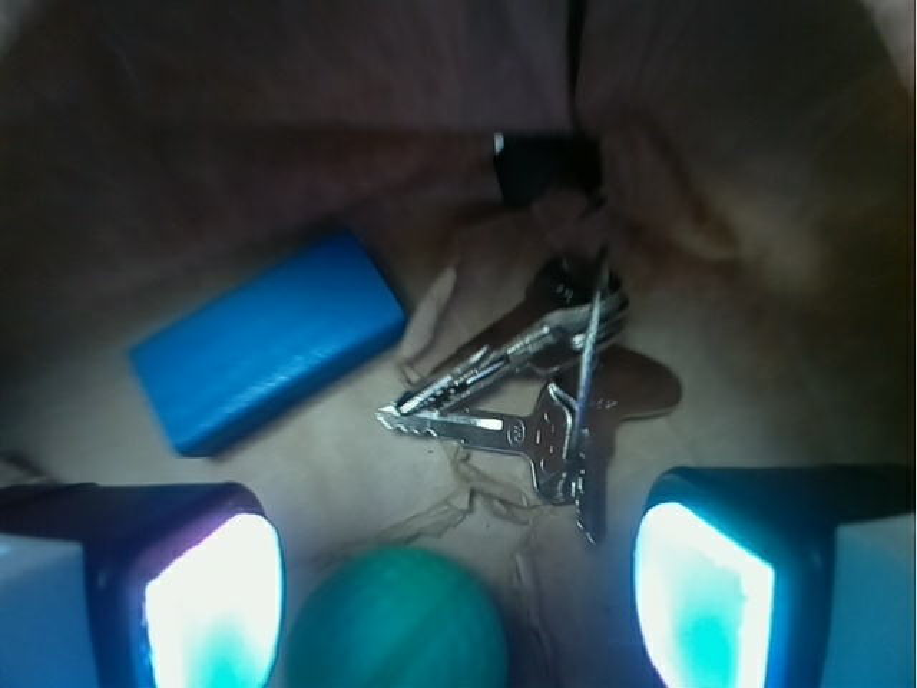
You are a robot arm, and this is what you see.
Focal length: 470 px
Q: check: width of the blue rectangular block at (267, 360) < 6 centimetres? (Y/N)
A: Y.
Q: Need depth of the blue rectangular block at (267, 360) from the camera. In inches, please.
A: Approximately 4.3 inches.
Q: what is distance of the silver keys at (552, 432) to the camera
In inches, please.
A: Approximately 4.6 inches.
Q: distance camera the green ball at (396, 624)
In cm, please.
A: Approximately 7.8 centimetres.
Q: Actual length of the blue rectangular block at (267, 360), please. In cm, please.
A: Approximately 6.2 centimetres.
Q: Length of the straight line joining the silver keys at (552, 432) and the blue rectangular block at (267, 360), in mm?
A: Approximately 70 millimetres.
